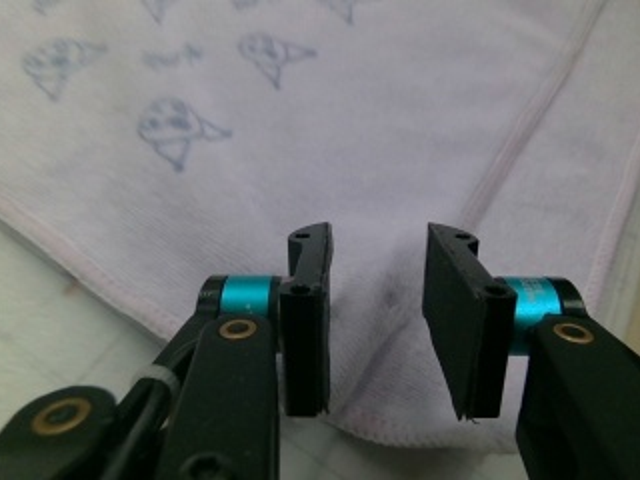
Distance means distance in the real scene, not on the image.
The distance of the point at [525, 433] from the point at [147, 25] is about 7.4 in.
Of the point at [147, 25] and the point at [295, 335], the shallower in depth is the point at [295, 335].
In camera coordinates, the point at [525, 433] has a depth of 2.8 in.
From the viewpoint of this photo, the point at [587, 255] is 5.5 in away.
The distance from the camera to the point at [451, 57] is 7.4 in.
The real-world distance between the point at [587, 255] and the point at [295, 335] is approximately 4.4 in.
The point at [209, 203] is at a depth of 5.1 in.
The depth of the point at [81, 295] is 4.8 in.
